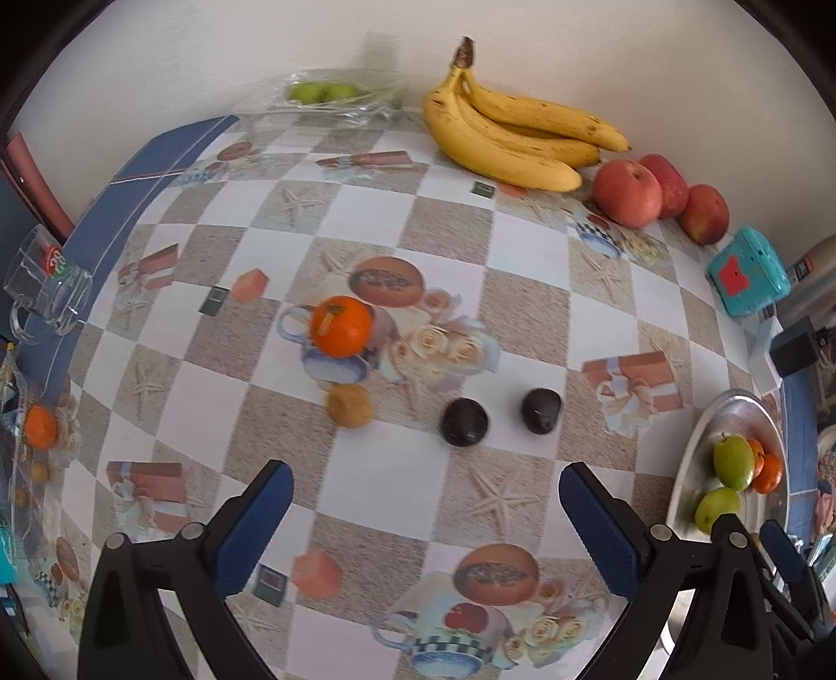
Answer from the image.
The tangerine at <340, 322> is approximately 1.4 in in width.
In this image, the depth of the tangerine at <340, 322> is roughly 6.7 in.
